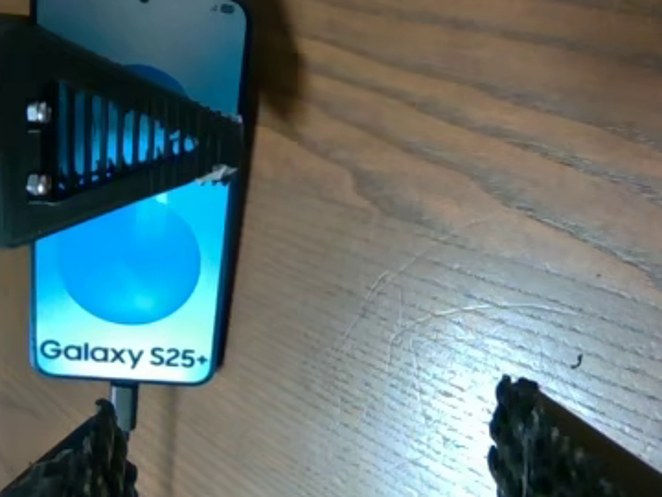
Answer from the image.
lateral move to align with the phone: left: 0.06 m
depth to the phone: 0.23 m
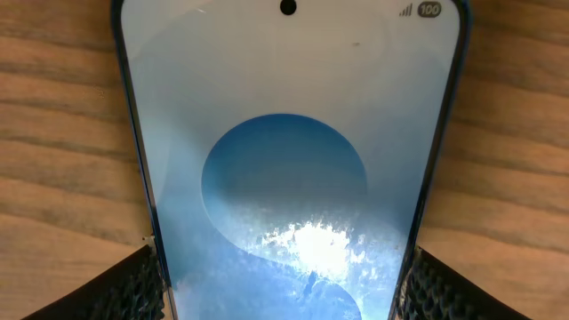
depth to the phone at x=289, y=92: 0.06 m
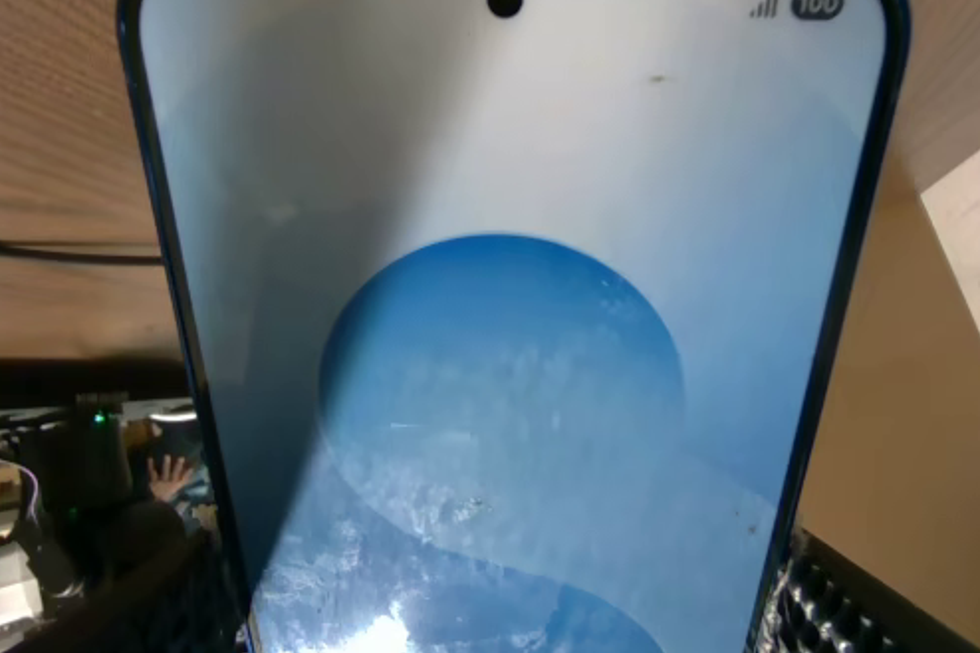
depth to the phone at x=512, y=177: 0.06 m
